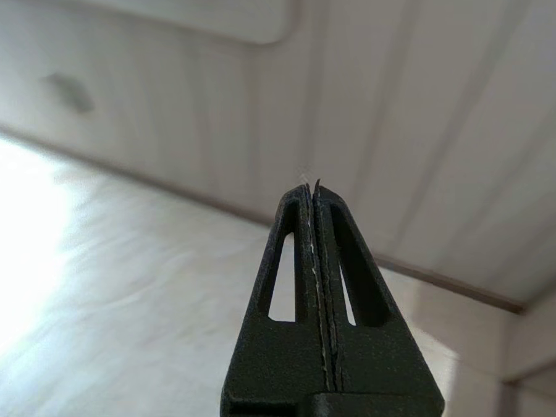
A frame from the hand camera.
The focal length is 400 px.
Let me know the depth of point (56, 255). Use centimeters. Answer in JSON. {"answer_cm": 110.0}
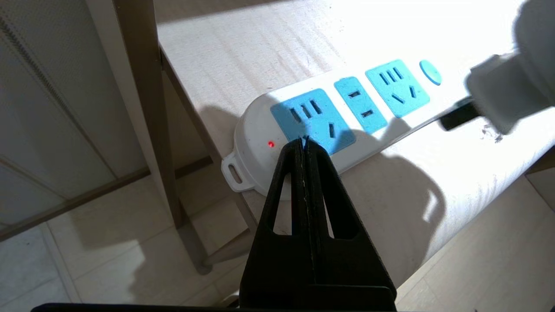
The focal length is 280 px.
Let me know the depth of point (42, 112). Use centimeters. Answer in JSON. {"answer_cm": 44.4}
